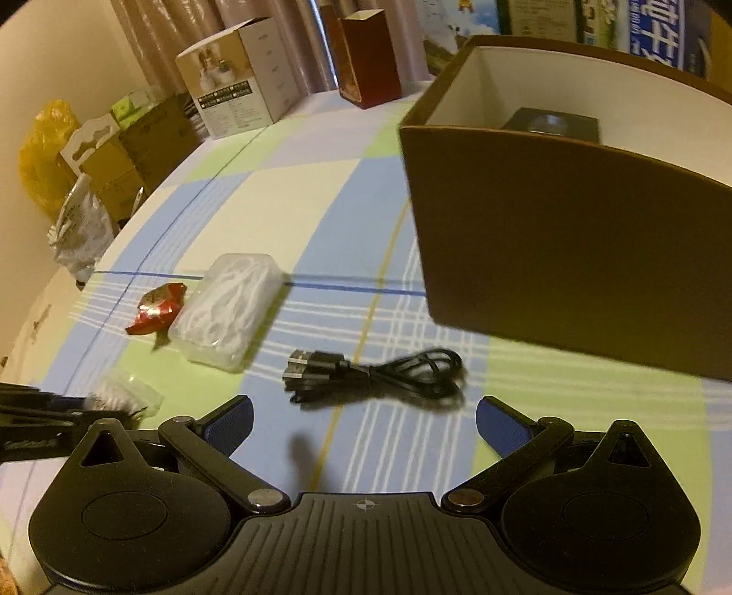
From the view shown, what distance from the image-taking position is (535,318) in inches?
6.24

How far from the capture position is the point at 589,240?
0.108 m

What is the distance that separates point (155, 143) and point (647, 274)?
1.310 m

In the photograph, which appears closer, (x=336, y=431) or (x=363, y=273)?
(x=336, y=431)

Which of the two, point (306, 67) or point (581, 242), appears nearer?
point (581, 242)

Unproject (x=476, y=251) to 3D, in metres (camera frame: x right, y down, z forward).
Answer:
(0.048, -0.028, 0.141)

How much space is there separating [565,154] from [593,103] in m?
0.252

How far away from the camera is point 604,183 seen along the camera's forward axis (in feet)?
0.285

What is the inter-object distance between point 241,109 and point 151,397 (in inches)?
18.35

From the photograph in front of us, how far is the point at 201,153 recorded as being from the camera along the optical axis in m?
0.494

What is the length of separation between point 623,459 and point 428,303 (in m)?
0.134

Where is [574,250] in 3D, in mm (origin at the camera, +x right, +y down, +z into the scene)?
(83, -26, 115)

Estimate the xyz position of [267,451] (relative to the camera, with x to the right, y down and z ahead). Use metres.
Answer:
(-0.054, 0.075, 0.175)

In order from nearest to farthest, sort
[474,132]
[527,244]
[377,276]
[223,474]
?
[223,474] → [474,132] → [527,244] → [377,276]

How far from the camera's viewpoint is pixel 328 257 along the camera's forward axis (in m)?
0.257

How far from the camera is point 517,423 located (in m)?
0.097

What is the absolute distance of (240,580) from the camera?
36mm

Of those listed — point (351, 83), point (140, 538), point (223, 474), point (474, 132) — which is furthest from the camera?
point (351, 83)

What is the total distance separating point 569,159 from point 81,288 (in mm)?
1233

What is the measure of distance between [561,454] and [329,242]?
0.750 ft

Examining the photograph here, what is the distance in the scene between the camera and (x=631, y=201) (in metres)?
0.086

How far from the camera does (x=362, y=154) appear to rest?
13.51 inches

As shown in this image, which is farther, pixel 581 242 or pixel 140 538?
pixel 581 242
